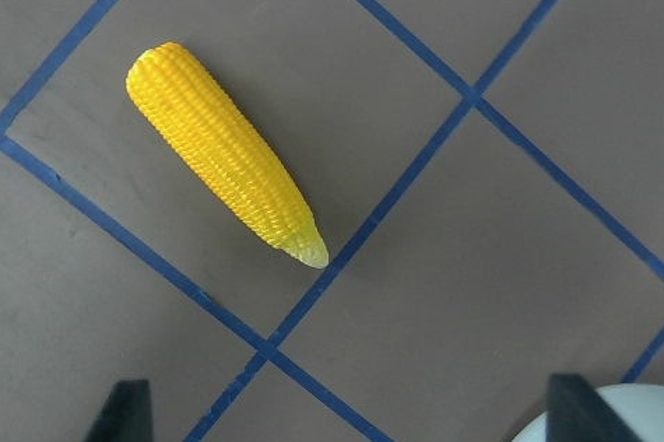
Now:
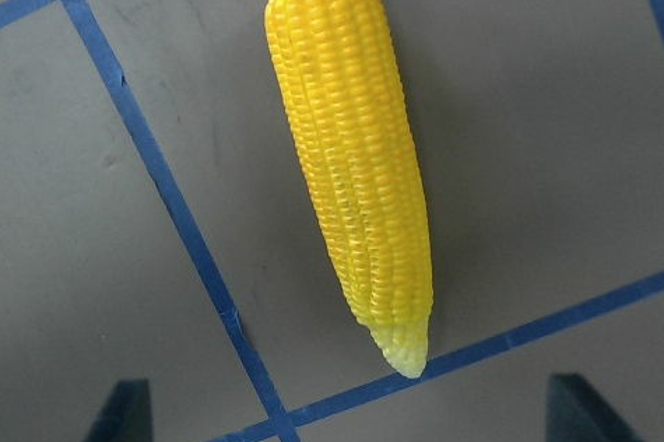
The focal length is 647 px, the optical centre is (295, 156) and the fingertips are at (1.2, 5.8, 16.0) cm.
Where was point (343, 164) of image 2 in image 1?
[214, 152]
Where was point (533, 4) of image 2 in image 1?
[280, 18]
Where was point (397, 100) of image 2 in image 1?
[227, 102]
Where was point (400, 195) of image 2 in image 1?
[256, 154]
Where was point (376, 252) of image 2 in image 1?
[260, 194]
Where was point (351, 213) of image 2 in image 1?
[233, 178]
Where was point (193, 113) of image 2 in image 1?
[112, 176]
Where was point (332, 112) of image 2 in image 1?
[193, 125]
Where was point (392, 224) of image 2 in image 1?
[259, 174]
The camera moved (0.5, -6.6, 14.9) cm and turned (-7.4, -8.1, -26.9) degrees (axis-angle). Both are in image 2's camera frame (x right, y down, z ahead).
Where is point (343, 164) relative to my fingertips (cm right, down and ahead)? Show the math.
Same point in image 1: (214, 152)
Lens distortion: small
Corrected for the turn = (214, 152) rotated by (7.4, 8.1, 26.9) degrees = (332, 56)
Parallax in y = 56 - 164 = -108 px
Pixels from centre = 56 - 156 = -100 px
Depth = (focal length * move down - pixels from centre * move ahead) / parallax = (647 * (-6.6) - (-100) * 14.9) / (-108) = (-4270.2 - (-1490)) / (-108) = -2780.2 / (-108) = 25.7 cm
Right of the camera = (x - centre x) * depth / focal length = (343 - 295) * 25.7 / 647 = 1.9 cm
Down from the camera = (y - centre y) * depth / focal length = (164 - 156) * 25.7 / 647 = 0.3 cm
From the fingertips = (right, down, depth) - fingertips = (1.9, 0.3, 25.7) - (1.2, 5.8, 16.0) = (0.7, -5.5, 9.7) cm
Is that point where the fingertips would close? no
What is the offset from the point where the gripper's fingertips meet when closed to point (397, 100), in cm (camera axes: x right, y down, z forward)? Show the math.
Same point in image 1: (227, 102)
Lens distortion: small
Corrected for the turn = (227, 102) rotated by (7.4, 8.1, 26.9) degrees = (367, 15)
Parallax in y = 15 - 100 = -85 px
Pixels from centre = 15 - 156 = -141 px
Depth = (focal length * move down - pixels from centre * move ahead) / parallax = (647 * (-6.6) - (-141) * 14.9) / (-85) = (-4270.2 - (-2100.9)) / (-85) = -2169.3 / (-85) = 25.5 cm
Right of the camera = (x - centre x) * depth / focal length = (397 - 295) * 25.5 / 647 = 4.0 cm
Down from the camera = (y - centre y) * depth / focal length = (100 - 156) * 25.5 / 647 = -2.2 cm
From the fingertips = (right, down, depth) - fingertips = (4.0, -2.2, 25.5) - (1.2, 5.8, 16.0) = (2.8, -8.0, 9.5) cm
Is that point where the fingertips would close? no
